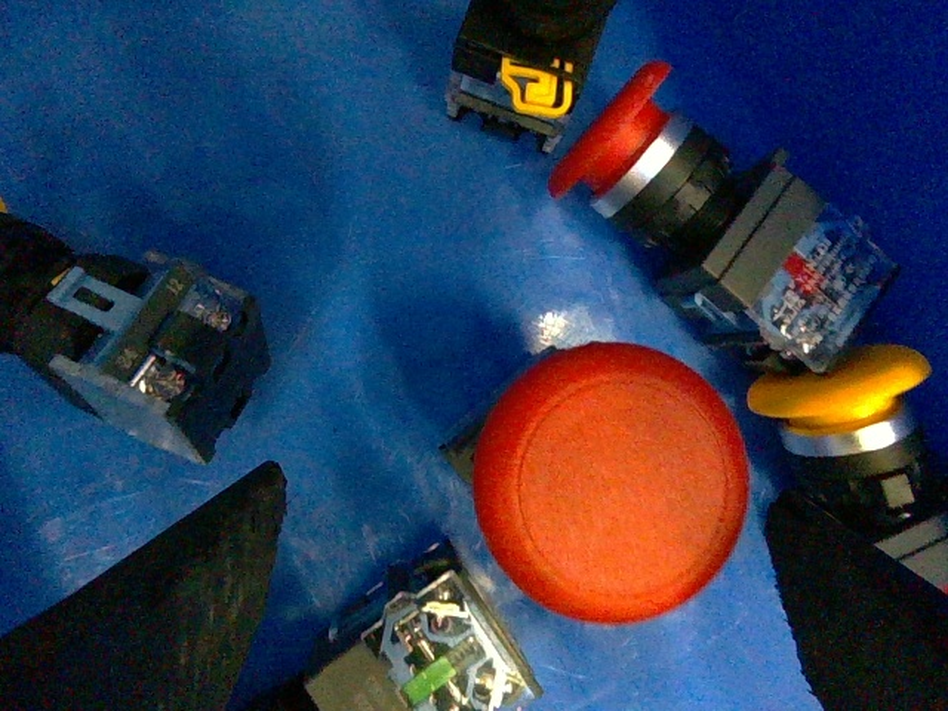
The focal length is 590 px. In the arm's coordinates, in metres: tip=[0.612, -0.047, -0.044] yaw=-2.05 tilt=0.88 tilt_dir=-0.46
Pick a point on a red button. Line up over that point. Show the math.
Red button: at (611, 477)
Spot straight below the gripper: (525, 488)
Gap right in the picture ~ 0.009 m
Gap up in the picture ~ -0.003 m
Picture right, in the arm's axes = (cos(yaw), sin(yaw)) = (cos(-2.05), sin(-2.05)) = (-0.461, -0.887)
Picture up, in the arm's axes = (-sin(yaw), cos(yaw)) = (0.887, -0.461)
Move = gap right * picture right + gap up * picture up = 0.009 * (-0.461, -0.887) + (-0.003) * (0.887, -0.461) = (-0.007, -0.007) m
Goal = tip + move = (0.612, -0.047) + (-0.007, -0.007) = (0.605, -0.054) m
Length of the move = sqrt((-0.007)**2 + (-0.007)**2) = 0.010 m
Lined up before moving (within 0.02 m)? 0.010 < 0.02, so yes
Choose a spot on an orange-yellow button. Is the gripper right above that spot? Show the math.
Orange-yellow button: at (837, 388)
Spot straight below the gripper: (525, 488)
Gap right in the picture ~ 0.069 m
Gap up in the picture ~ 0.025 m
Picture right, in the arm's axes = (cos(yaw), sin(yaw)) = (cos(-2.05), sin(-2.05)) = (-0.461, -0.887)
Picture up, in the arm's axes = (-sin(yaw), cos(yaw)) = (0.887, -0.461)
Move = gap right * picture right + gap up * picture up = 0.069 * (-0.461, -0.887) + 0.025 * (0.887, -0.461) = (-0.010, -0.073) m
Goal = tip + move = (0.612, -0.047) + (-0.010, -0.073) = (0.602, -0.120) m
Length of the move = sqrt((-0.010)**2 + (-0.073)**2) = 0.074 m
Lined up (within 0.02 m)? 0.074 >= 0.02, so no
